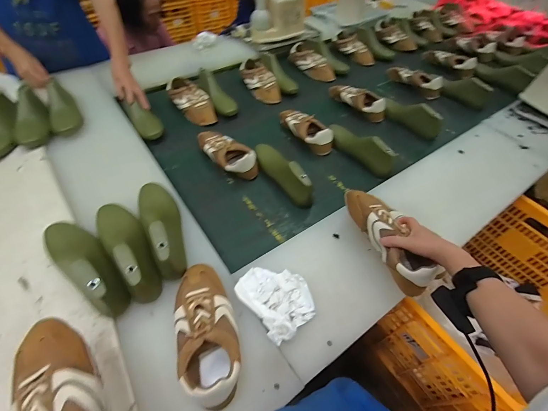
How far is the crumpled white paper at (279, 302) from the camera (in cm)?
55.6
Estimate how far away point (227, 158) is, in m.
0.817
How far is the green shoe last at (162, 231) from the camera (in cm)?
61.0
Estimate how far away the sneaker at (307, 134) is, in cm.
93.4
